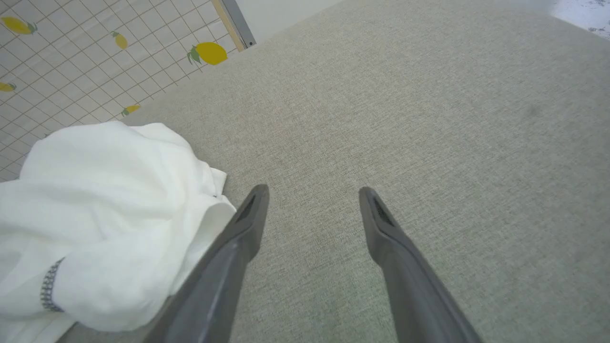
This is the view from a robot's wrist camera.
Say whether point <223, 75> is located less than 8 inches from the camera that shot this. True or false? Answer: False
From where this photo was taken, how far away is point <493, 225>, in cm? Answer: 13.4 centimeters
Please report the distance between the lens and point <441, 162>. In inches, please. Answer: 6.4 inches
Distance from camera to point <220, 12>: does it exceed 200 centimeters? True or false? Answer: False
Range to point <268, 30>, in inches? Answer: 37.4 inches
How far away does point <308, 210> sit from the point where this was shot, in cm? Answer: 16.7 centimeters
